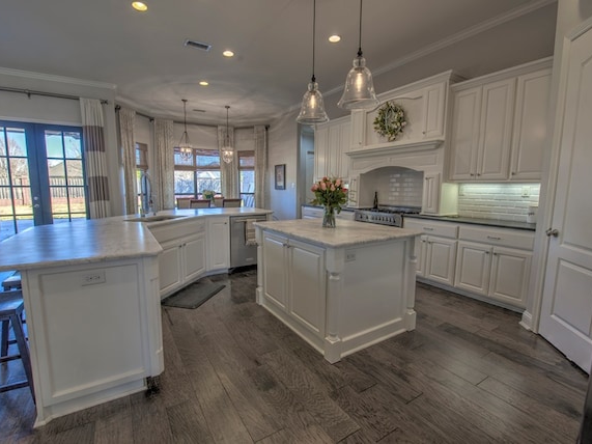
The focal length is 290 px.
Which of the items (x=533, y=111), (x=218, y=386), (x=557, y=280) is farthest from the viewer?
(x=533, y=111)

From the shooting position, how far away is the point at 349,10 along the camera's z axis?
3.02 metres

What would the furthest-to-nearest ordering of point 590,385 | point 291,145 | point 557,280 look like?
point 291,145, point 557,280, point 590,385

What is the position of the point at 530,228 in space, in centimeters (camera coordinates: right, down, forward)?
(224, 6, 287)

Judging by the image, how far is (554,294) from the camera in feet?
8.02

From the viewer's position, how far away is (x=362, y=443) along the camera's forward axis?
150cm

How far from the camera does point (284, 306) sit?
2.74m

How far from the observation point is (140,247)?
1.80 meters

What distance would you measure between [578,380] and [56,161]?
6.76 meters

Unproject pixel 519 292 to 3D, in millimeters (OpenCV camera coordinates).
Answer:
(2217, 695, 2966)

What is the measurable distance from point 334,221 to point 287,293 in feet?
2.57

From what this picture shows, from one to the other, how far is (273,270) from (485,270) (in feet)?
7.46

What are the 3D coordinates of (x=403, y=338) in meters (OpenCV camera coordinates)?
(0.91, 0.99, 2.51)

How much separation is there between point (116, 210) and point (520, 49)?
6295 mm

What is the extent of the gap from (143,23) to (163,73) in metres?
1.51

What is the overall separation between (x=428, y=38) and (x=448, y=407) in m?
3.96

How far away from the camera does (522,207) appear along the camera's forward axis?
3446 mm

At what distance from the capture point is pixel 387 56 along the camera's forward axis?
417cm

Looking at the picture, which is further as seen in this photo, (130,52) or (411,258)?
(130,52)

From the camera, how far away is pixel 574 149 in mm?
2266

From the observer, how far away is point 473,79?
11.2 ft

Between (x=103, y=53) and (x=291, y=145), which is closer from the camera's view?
(x=103, y=53)

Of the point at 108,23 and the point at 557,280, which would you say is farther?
the point at 108,23
